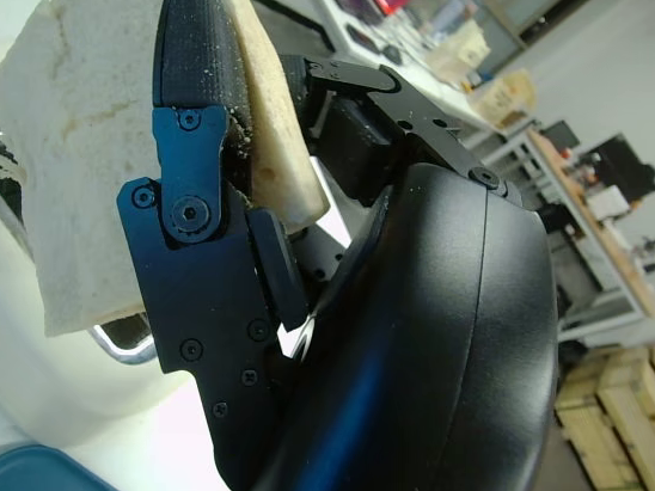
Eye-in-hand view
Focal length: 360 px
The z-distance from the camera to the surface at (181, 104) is 7.1 cm.
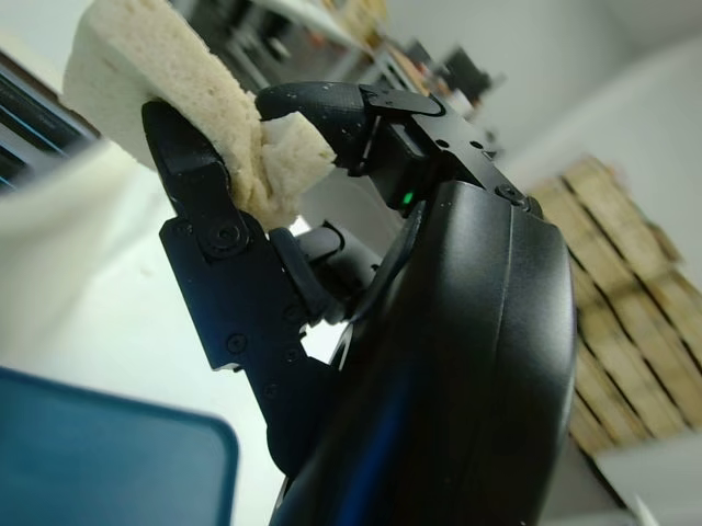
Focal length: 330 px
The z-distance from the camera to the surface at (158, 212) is 38.5 cm.
